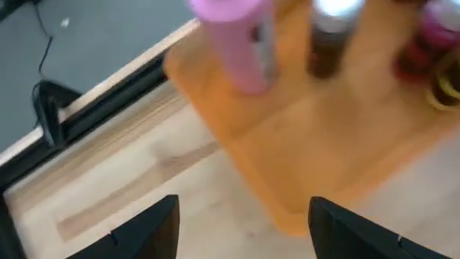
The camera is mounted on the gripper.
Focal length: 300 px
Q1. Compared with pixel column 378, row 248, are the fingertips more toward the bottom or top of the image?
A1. Top.

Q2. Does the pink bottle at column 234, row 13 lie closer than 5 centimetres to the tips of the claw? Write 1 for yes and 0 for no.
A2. 0

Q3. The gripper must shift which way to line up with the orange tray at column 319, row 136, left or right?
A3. Right.

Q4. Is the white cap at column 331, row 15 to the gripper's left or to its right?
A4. Right.

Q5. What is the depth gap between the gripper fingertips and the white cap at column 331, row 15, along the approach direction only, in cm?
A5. Roughly 11.7 centimetres.

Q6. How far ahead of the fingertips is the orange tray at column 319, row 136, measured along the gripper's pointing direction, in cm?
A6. Roughly 17.6 centimetres.

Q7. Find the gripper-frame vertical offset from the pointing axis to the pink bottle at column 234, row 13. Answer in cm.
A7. Up: 7.6 centimetres.

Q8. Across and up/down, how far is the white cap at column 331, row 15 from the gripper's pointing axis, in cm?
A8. Right: 6.3 centimetres, up: 7.8 centimetres.

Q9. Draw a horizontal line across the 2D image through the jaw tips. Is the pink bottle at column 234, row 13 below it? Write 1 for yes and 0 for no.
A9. 0.

